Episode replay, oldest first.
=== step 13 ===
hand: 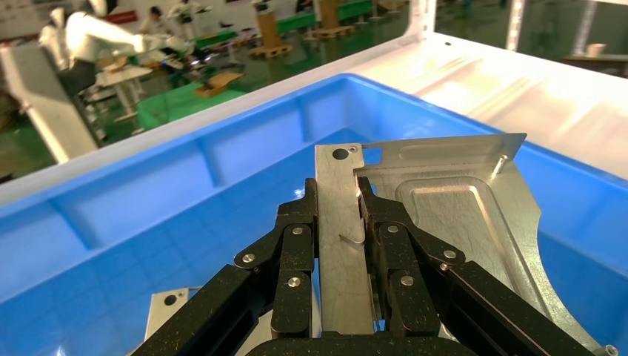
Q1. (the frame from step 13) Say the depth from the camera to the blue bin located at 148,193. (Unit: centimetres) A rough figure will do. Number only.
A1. 30

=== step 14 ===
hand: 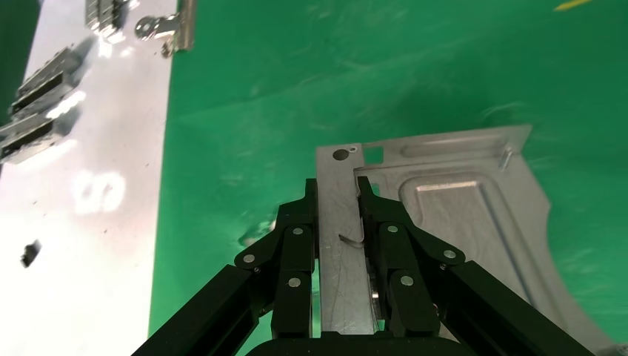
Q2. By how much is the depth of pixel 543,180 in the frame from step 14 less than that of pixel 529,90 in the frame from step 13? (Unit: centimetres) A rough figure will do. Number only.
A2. 31

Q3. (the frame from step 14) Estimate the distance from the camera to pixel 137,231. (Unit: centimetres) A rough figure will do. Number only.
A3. 42

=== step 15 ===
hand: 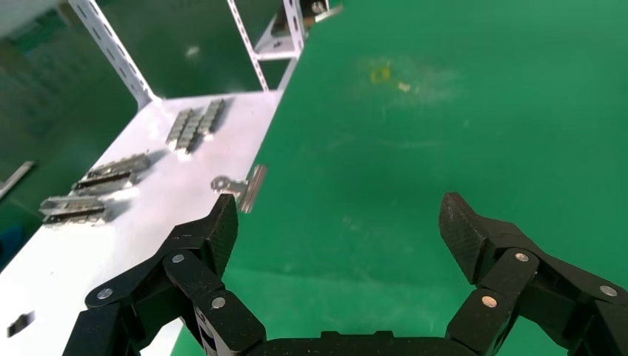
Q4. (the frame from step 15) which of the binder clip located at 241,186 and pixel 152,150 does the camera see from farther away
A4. pixel 152,150

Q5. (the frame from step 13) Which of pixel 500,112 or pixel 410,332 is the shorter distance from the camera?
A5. pixel 410,332

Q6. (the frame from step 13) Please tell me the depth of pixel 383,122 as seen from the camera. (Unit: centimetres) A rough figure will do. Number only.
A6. 36

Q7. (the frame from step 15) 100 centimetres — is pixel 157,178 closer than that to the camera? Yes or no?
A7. Yes.

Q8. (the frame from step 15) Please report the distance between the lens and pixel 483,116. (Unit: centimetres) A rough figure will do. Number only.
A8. 43

